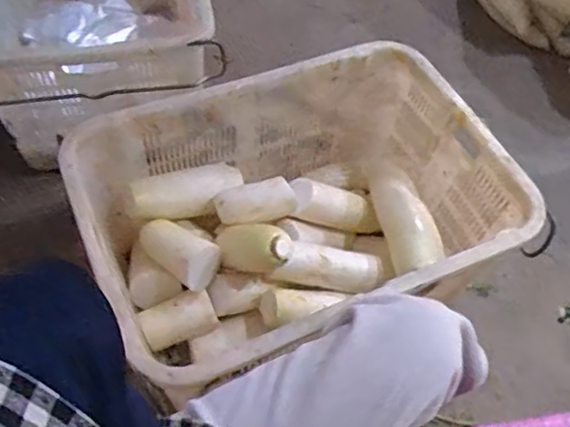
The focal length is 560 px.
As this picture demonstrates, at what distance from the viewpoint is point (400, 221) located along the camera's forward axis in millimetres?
1074

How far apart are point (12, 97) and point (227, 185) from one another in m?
0.435

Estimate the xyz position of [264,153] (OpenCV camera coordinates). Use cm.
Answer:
(-4.2, -12.1, 114.4)

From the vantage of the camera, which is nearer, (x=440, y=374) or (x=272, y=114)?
(x=440, y=374)

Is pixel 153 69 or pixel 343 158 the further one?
pixel 343 158

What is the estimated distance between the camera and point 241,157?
3.694 feet

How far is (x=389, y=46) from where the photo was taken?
100.4 cm

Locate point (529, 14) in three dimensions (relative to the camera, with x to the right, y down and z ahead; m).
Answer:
(0.647, -0.526, 1.490)

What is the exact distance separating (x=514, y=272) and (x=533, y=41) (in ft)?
2.175

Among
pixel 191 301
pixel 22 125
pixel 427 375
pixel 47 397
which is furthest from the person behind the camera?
pixel 22 125

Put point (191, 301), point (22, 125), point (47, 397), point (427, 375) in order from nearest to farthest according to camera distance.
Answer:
point (47, 397)
point (427, 375)
point (191, 301)
point (22, 125)

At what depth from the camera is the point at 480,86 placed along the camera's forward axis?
154.2cm

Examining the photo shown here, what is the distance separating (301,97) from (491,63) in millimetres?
755

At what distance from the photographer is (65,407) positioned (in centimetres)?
25.1

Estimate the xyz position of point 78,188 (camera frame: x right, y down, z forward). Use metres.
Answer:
(-0.334, -0.040, 0.910)

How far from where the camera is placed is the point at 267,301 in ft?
3.269

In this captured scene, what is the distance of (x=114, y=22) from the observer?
137.9 cm

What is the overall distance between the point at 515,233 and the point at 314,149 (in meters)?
0.499

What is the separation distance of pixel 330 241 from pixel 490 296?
1.167 feet

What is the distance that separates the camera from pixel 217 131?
1.009m

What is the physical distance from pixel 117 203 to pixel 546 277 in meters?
0.911

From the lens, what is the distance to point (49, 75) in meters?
1.043

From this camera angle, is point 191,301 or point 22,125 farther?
point 22,125
